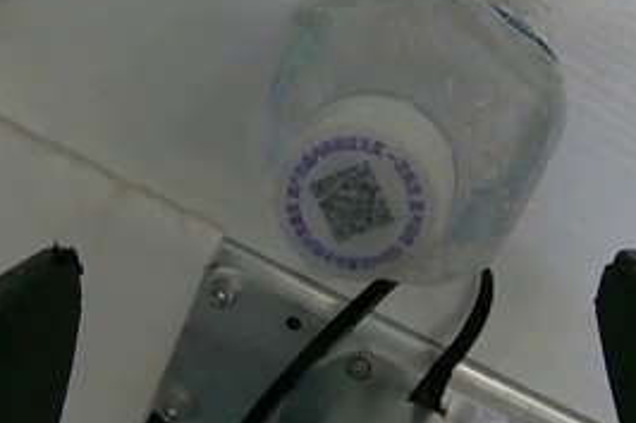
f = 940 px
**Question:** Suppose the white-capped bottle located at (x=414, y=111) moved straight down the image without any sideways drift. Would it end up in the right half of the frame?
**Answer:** yes

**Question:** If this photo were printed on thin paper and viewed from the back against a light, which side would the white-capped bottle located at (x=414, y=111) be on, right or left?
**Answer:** left

